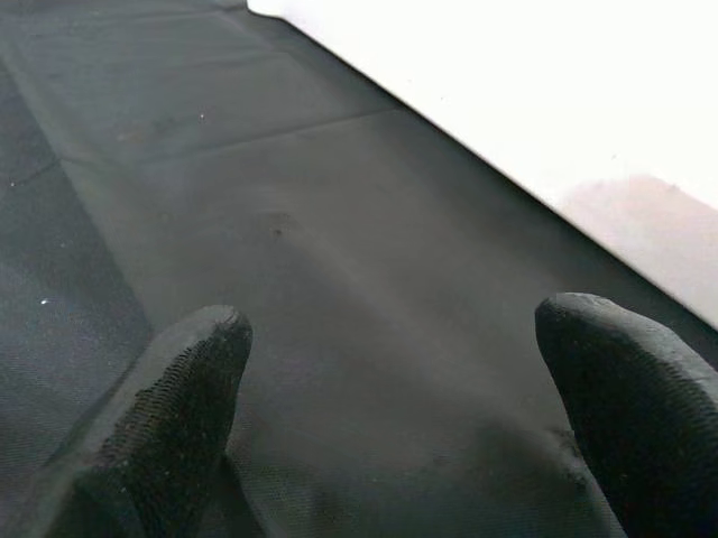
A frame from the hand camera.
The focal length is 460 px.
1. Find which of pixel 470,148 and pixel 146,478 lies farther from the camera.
Pixel 470,148.
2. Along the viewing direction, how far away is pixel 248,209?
6.9 inches.
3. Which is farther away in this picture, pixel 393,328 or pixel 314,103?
Pixel 314,103.
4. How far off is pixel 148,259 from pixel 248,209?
1.7 inches.
